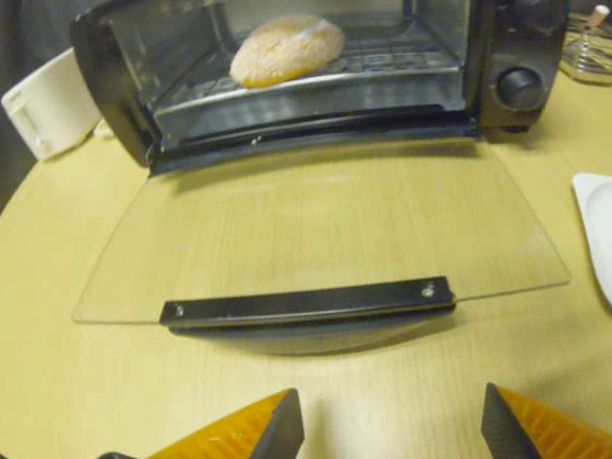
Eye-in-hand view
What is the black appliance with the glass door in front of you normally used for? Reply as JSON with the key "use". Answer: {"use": "toasting, baking or heating food"}
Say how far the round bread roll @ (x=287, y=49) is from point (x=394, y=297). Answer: 183mm
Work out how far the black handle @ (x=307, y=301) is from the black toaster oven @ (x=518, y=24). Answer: 234mm
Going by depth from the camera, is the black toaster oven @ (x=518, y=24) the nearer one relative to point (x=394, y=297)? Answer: No
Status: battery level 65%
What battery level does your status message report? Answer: 65%
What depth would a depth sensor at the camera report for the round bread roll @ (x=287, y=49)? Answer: 205mm
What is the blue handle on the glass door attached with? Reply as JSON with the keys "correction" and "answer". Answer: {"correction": "the handle is black, not blue", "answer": "what look like screws, one near each end"}
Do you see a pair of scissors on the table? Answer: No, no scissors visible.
